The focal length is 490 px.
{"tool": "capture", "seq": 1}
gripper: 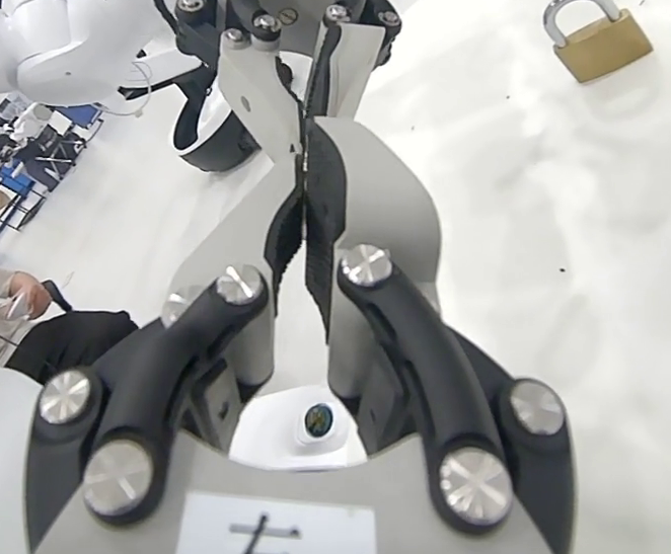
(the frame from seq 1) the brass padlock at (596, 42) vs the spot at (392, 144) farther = spot at (392, 144)
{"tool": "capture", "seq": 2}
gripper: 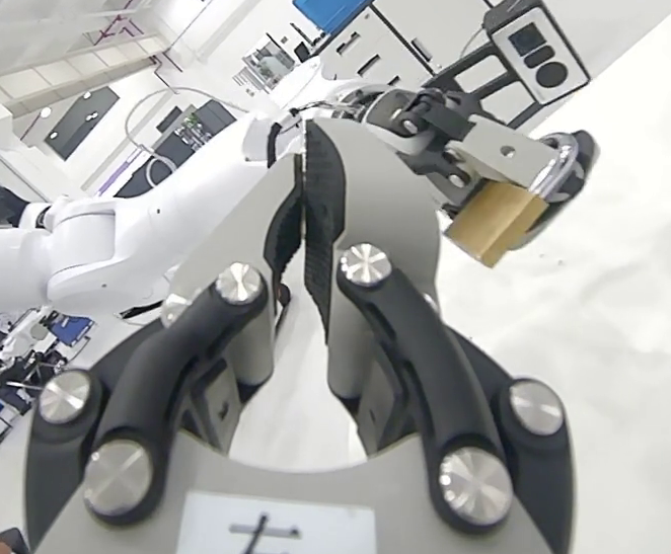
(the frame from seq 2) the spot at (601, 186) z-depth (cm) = 45.1
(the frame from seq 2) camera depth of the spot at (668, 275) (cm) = 35.1
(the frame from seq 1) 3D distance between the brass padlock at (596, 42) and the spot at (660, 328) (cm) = 16.8
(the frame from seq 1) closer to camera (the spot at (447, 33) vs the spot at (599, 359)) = spot at (599, 359)
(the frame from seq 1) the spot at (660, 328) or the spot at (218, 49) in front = spot at (218, 49)
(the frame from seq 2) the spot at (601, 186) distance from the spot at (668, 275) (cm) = 12.8
